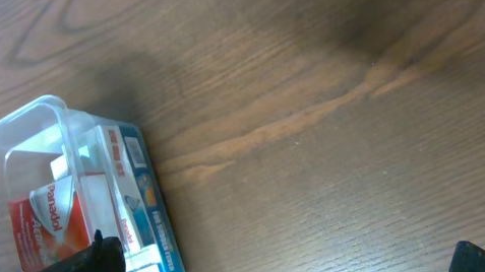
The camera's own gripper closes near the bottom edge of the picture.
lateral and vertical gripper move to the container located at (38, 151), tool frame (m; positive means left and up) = 0.25, -0.07
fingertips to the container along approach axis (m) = 0.22
